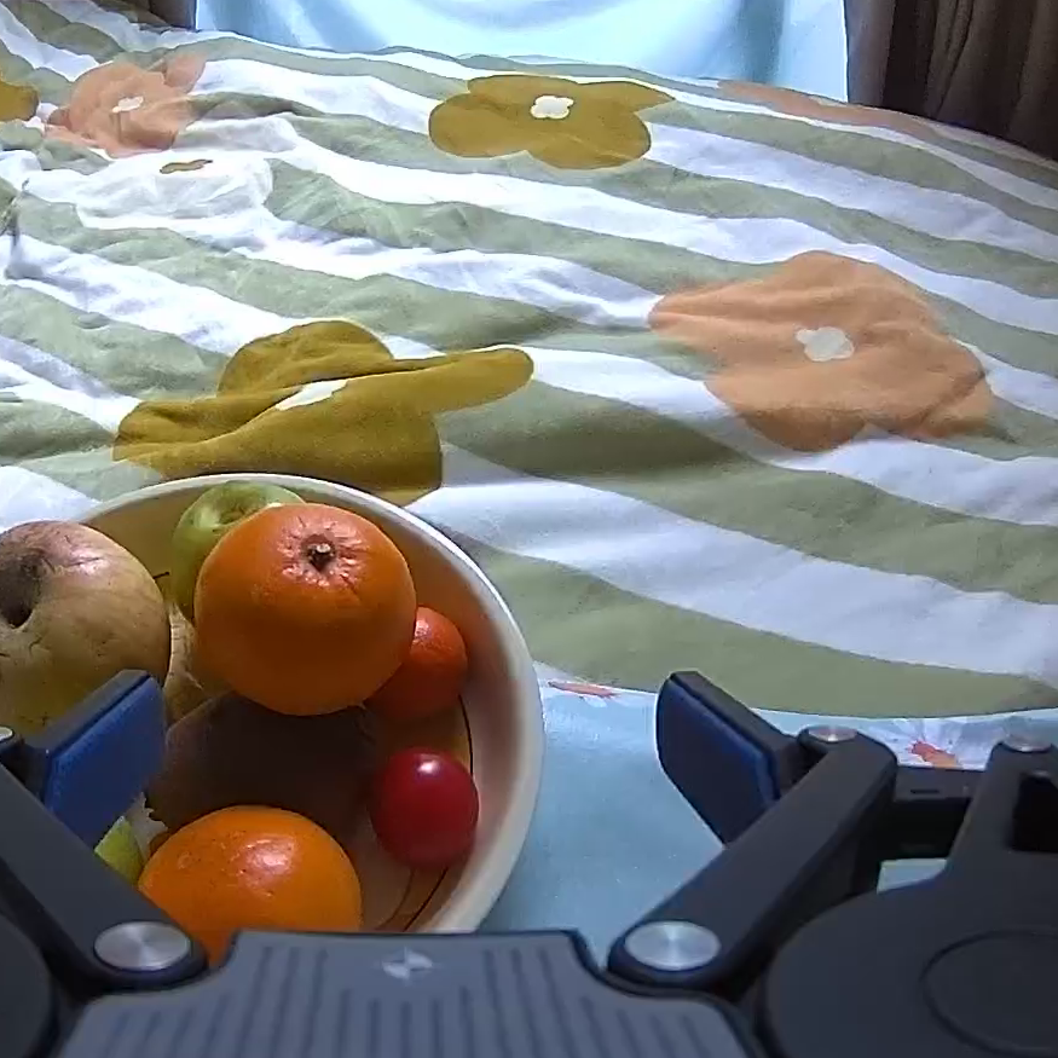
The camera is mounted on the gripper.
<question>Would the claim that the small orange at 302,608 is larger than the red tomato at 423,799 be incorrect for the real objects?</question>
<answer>no</answer>
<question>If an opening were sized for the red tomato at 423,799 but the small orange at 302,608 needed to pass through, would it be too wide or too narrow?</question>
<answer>too narrow</answer>
